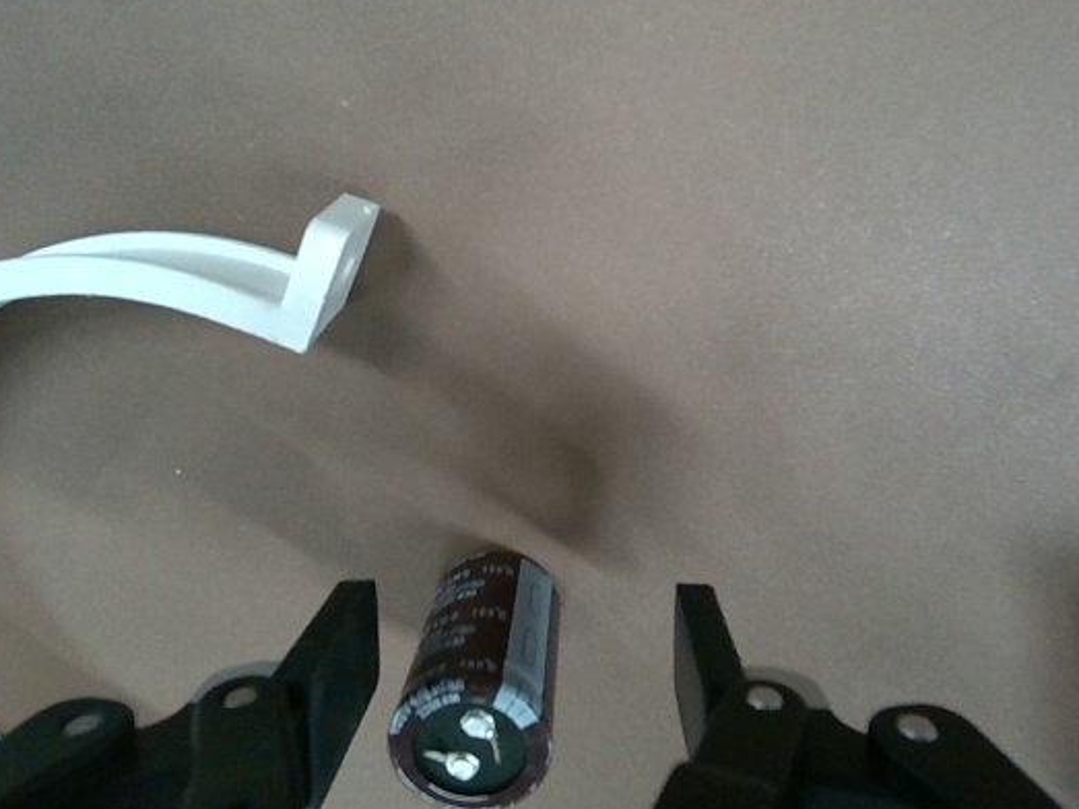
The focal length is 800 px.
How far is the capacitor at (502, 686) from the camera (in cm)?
15.0
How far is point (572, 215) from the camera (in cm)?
15.9
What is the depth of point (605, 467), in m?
0.174
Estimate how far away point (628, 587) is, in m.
0.182
